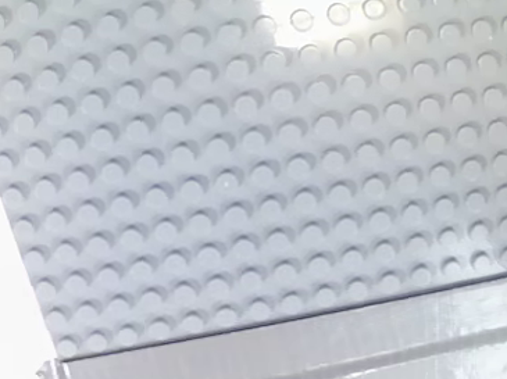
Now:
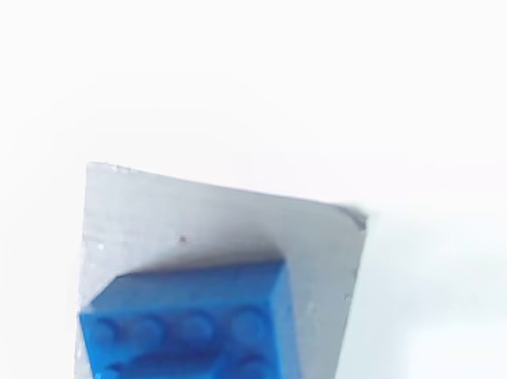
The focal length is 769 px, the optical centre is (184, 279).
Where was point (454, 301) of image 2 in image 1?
out of view
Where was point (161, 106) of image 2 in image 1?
out of view
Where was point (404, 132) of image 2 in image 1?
out of view
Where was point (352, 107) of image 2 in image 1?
out of view
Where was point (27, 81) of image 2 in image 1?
out of view
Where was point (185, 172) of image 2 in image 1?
out of view
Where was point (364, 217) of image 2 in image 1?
out of view
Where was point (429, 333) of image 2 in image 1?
out of view
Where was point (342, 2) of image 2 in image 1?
out of view
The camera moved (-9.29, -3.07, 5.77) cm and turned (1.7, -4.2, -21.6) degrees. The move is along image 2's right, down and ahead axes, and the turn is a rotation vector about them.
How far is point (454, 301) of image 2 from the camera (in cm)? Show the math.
Same point in image 1: out of view, so can't triangulate
Depth by eye ≈ 12.7 cm
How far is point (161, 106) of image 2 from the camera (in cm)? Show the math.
Same point in image 1: out of view, so can't triangulate
Depth by eye ≈ 13.0 cm
